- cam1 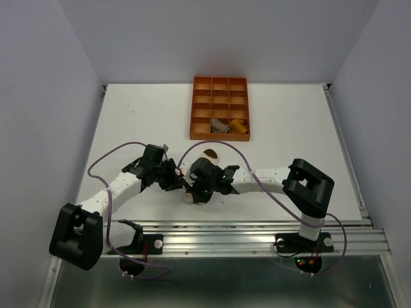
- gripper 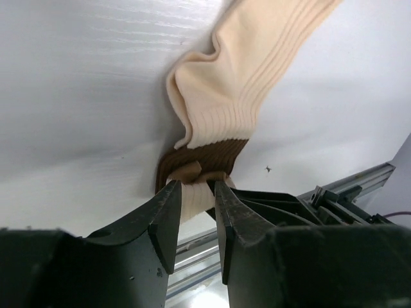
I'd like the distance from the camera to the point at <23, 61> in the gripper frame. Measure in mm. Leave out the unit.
112
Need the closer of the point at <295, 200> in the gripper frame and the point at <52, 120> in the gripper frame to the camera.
point at <52, 120> in the gripper frame
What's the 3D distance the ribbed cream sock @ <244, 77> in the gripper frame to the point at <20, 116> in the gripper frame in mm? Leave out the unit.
139
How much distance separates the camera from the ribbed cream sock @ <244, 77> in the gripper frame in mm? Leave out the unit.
183
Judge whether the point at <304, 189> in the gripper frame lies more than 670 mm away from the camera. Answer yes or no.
No.
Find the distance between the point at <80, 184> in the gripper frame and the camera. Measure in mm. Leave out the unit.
162
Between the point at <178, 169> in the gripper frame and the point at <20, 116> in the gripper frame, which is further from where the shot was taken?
point at <178, 169> in the gripper frame
